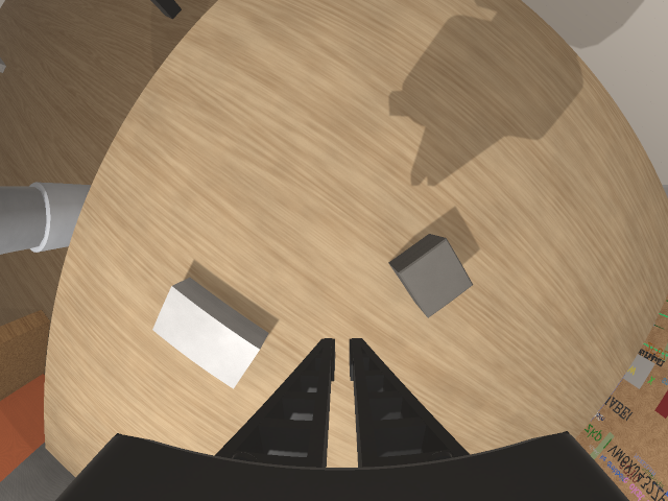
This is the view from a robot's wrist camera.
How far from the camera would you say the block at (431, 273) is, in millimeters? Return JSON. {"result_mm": 204}
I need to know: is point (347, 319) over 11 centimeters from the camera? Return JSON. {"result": true}
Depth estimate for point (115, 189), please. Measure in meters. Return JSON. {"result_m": 0.241}
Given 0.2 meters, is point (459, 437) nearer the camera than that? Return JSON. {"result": false}
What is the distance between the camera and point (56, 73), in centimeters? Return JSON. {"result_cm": 89.5}
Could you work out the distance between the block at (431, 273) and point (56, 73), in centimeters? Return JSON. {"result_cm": 207.6}
